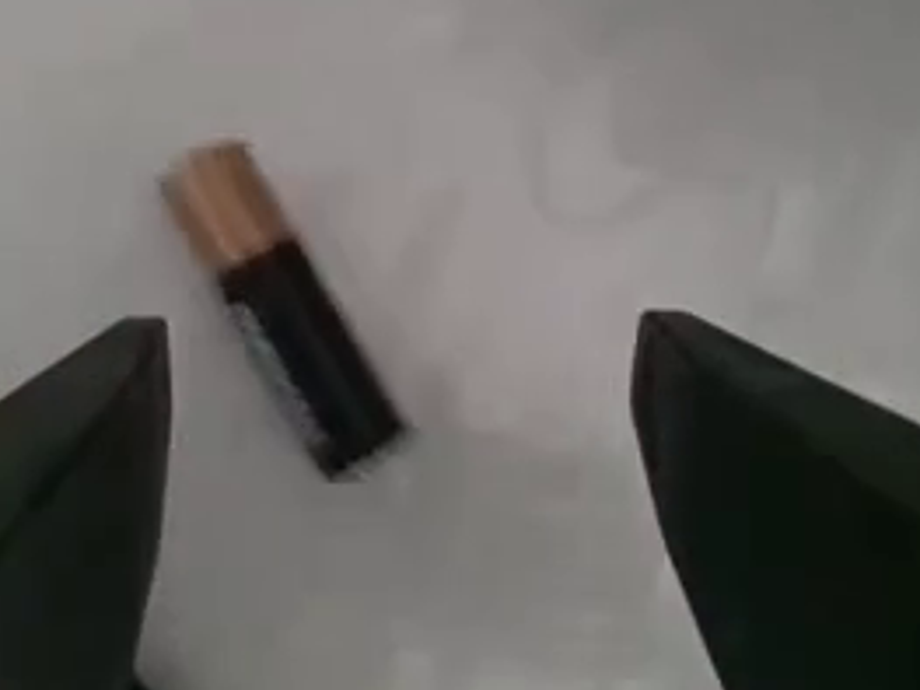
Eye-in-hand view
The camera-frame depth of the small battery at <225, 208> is 16 cm.
